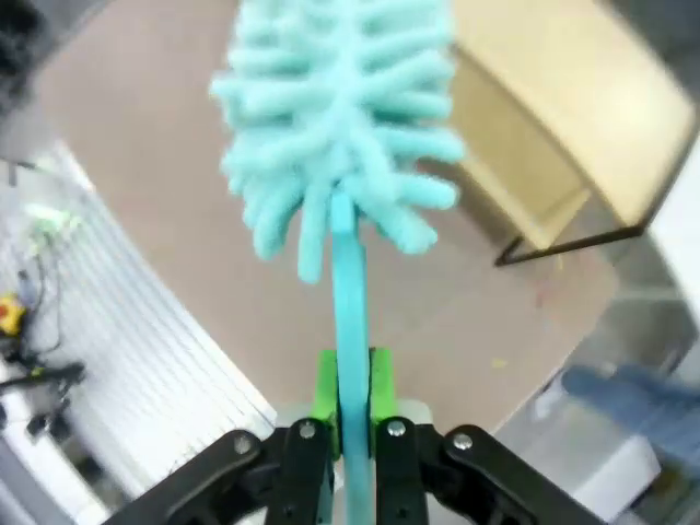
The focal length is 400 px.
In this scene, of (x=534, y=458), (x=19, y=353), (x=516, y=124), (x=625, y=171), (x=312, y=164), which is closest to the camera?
(x=312, y=164)

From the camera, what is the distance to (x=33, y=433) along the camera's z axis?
2.087ft

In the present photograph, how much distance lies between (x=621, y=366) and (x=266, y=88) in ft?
5.82

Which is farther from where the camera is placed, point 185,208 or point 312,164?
point 185,208

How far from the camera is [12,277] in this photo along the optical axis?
749 mm

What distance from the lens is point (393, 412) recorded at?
109mm

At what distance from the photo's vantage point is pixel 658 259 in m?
1.46

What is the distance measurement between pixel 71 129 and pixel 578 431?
1.83 meters

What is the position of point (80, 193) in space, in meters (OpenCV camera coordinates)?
(-0.639, -0.186, 0.774)

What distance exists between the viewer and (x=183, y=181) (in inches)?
24.74

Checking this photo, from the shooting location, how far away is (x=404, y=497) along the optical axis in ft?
0.25

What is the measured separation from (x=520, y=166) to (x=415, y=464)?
465mm

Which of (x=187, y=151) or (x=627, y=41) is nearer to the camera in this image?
(x=627, y=41)

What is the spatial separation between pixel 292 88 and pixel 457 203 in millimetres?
560

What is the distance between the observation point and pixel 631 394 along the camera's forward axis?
38.98 inches

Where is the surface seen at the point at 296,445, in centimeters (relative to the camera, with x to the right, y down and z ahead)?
(-1.4, 4.4, 9.4)

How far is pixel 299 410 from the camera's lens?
0.11 metres

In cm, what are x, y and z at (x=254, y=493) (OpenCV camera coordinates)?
(-2.6, 6.0, 9.3)

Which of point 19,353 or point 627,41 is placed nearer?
point 627,41

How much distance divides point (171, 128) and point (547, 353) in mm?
772

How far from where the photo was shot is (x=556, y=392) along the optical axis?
1381 millimetres

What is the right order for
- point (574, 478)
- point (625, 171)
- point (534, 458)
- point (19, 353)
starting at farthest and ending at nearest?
point (534, 458)
point (574, 478)
point (19, 353)
point (625, 171)

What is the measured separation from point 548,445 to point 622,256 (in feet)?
2.87
